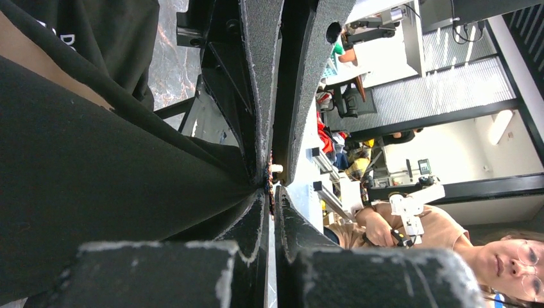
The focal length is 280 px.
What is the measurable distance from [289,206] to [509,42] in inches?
191.92

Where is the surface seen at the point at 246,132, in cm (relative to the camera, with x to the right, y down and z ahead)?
(-1.6, -1.2, 14.8)

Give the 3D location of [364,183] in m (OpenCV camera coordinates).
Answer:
(0.336, 0.111, 1.057)

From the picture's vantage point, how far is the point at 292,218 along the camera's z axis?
0.316 ft

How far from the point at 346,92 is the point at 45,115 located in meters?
4.339

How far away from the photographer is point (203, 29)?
152 mm

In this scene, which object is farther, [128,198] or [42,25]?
[42,25]

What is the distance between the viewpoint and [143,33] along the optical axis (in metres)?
0.308

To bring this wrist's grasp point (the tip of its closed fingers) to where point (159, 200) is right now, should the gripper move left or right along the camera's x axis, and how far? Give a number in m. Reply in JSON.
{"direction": "left", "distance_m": 0.067}

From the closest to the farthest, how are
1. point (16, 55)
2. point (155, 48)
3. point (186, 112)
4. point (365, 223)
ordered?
1. point (16, 55)
2. point (186, 112)
3. point (155, 48)
4. point (365, 223)

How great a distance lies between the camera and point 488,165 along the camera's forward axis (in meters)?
3.895

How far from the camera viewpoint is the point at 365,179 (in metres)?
1.063

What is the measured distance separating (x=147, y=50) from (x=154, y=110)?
0.067 m

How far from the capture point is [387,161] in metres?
4.628

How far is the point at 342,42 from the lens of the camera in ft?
4.572

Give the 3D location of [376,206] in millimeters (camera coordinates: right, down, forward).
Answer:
(372, 194, 1033)

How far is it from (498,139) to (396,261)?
4911mm

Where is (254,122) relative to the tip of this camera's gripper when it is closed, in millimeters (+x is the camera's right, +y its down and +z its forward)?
(-9, -35, -8)

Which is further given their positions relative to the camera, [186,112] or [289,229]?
[186,112]

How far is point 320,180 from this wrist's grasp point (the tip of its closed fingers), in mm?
761

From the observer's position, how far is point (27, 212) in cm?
14.7

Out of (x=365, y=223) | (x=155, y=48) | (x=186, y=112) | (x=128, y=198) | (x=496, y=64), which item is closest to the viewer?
(x=128, y=198)

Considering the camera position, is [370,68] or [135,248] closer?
[135,248]

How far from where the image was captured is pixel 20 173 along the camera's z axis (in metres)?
0.146

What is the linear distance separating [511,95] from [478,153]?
0.858 meters

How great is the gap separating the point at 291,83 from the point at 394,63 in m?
1.530

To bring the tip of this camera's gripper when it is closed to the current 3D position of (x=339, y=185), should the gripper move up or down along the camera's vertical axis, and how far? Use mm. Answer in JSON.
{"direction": "down", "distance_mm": 99}
